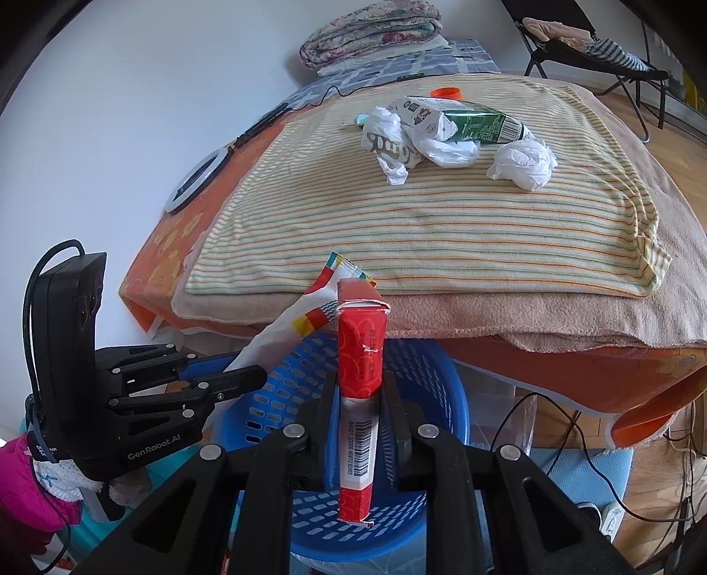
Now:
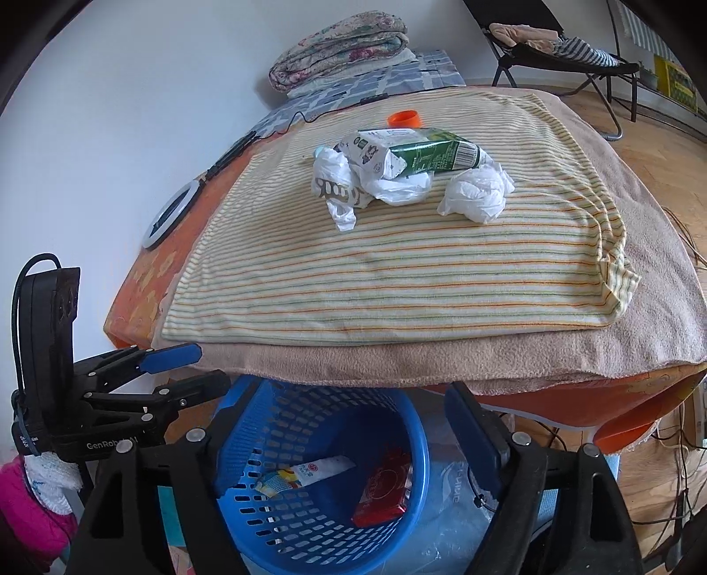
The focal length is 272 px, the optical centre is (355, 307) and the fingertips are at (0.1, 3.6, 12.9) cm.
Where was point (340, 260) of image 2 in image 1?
[388, 214]
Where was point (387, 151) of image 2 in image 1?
[441, 113]
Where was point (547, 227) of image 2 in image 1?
[588, 201]
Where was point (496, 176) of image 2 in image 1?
[543, 148]
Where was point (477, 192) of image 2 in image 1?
[527, 160]
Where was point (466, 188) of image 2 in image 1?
[516, 155]
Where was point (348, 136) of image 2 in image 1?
[396, 102]
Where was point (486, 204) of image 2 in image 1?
[535, 172]
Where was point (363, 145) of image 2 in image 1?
[414, 108]
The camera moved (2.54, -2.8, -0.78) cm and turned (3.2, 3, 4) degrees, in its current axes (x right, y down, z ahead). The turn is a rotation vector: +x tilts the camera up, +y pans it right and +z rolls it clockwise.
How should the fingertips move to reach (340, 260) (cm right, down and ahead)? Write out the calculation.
Match in image 1: (388, 214)
Lens distortion: too large to triangulate
Depth by eye ≈ 24.1 cm
Right of the camera = (x − centre x) × depth ÷ focal length = (340 − 355) × 24.1 ÷ 272 = -1.3 cm
Down from the camera = (y − centre y) × depth ÷ focal length = (260 − 307) × 24.1 ÷ 272 = -4.2 cm
Offset = (right, down, depth) − fingertips = (-1.3, -4.2, 24.1) − (0.1, 3.6, 12.9) = (-1.4, -7.8, 11.2) cm
Would the fingertips close on that exact spot? no
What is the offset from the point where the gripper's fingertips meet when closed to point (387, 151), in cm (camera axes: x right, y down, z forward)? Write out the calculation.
Match in image 1: (441, 113)
Lens distortion: too large to triangulate
Depth by eye ≈ 20.3 cm
Right of the camera ≈ 2.7 cm
Down from the camera ≈ -13.4 cm
Offset = (right, down, depth) − fingertips = (2.7, -13.4, 20.3) − (0.1, 3.6, 12.9) = (2.6, -17.0, 7.4) cm
Would the fingertips close on that exact spot? no
